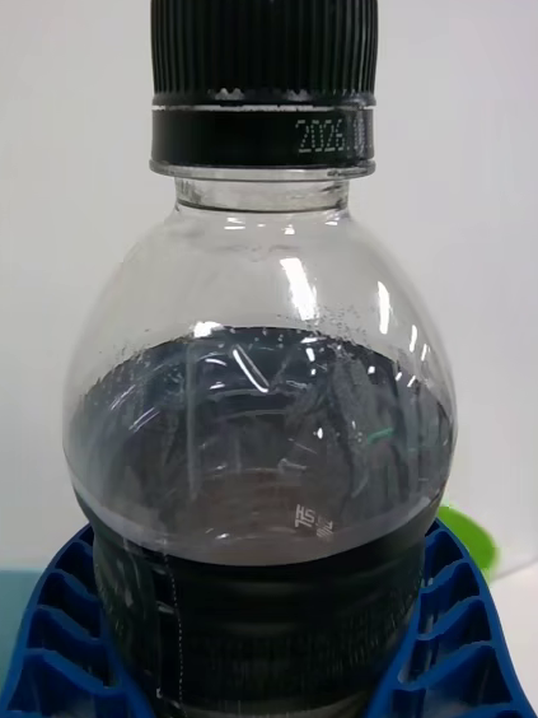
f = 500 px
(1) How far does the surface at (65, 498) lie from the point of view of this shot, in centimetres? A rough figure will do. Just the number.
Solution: 39
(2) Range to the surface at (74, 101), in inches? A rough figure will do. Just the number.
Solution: 13
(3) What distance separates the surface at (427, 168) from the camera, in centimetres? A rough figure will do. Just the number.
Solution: 50
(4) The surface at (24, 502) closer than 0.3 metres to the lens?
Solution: nope
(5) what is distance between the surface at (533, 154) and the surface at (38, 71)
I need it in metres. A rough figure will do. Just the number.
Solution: 0.51
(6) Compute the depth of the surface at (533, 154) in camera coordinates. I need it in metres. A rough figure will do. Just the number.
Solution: 0.56
